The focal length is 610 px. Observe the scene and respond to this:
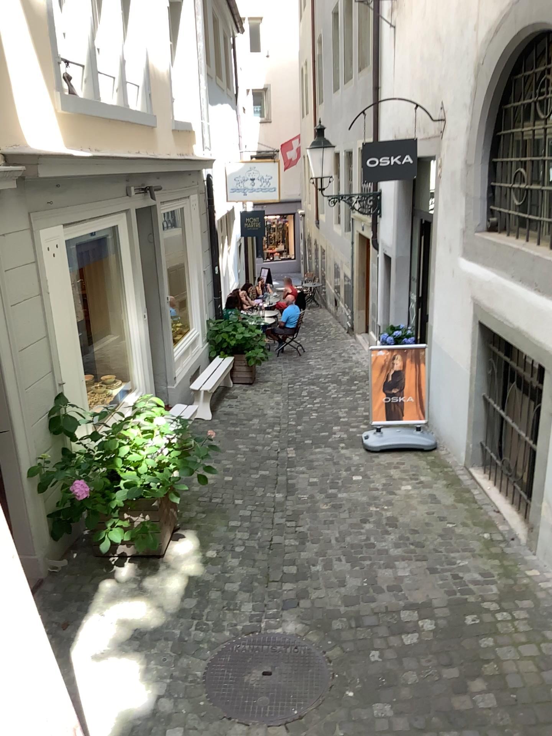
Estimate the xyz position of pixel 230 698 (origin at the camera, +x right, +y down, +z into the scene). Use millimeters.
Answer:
(-254, 1797, 3309)

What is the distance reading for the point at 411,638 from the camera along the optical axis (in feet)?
11.9

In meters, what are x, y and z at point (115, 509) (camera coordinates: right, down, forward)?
(-1.20, 1.06, 4.53)

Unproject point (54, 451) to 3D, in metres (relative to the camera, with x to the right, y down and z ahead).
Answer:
(-1.62, 0.62, 4.46)

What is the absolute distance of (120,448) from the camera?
438 cm

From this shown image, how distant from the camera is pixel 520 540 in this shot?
4.47m

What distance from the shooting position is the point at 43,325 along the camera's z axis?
4.30 meters

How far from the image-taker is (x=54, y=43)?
15.0 feet

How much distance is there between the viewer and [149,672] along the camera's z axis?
11.4ft

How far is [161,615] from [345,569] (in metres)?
1.33

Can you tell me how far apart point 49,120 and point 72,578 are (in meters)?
3.27

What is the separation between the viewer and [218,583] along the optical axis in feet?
14.1

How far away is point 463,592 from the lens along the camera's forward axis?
4.00m

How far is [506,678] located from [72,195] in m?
4.37

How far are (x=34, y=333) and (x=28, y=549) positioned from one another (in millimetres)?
1475

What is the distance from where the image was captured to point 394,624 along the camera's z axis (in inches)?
149

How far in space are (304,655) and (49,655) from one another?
172 centimetres
